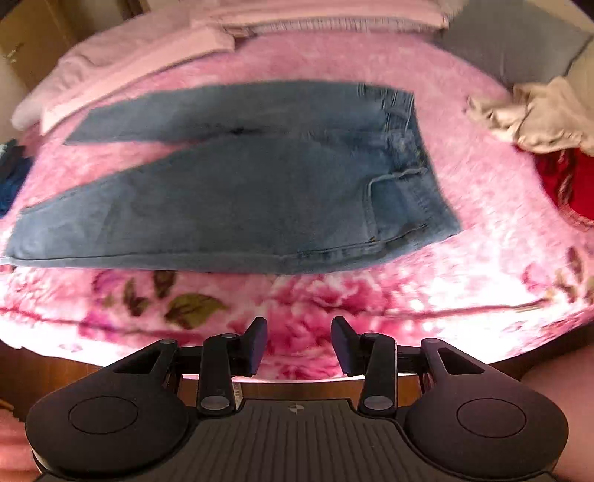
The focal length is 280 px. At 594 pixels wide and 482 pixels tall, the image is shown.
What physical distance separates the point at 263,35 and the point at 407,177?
2.353 feet

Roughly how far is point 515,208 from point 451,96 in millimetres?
316

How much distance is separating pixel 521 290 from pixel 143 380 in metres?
0.407

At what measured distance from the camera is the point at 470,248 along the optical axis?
1.030 ft

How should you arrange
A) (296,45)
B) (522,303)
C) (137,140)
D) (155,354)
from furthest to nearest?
(296,45), (137,140), (522,303), (155,354)

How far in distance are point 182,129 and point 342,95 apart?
1.067 ft

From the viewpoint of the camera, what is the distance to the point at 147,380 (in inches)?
2.42

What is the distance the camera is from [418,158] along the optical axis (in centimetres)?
37.1

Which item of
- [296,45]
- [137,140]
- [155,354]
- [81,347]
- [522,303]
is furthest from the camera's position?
[296,45]

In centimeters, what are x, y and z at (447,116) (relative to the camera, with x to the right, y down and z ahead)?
(30.1, -28.3, 44.1)

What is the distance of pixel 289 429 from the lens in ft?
0.165

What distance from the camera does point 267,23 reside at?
23.82 inches

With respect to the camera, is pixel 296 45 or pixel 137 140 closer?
pixel 137 140

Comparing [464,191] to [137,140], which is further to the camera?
[137,140]

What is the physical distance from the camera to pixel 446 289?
11.70 inches

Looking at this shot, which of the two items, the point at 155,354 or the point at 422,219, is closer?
the point at 155,354

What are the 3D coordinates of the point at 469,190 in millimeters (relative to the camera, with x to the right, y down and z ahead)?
(263, -104, 355)

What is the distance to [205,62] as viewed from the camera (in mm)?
620

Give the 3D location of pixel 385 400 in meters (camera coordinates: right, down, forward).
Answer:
(0.021, 0.035, 0.059)

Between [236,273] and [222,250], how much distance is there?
40 mm

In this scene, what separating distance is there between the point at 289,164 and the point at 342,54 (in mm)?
455

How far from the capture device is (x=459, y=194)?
13.94 inches

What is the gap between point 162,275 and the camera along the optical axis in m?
0.340
